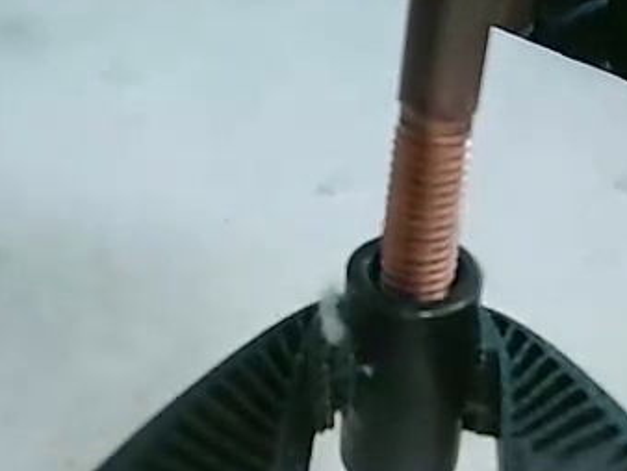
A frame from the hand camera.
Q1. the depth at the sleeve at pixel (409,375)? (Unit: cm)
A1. 11.7

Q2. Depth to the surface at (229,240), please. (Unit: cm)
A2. 33.0

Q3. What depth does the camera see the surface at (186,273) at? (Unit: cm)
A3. 31.4

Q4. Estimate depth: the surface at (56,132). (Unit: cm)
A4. 38.3

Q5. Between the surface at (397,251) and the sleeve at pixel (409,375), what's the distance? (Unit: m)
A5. 0.018

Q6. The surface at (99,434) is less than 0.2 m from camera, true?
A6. nope

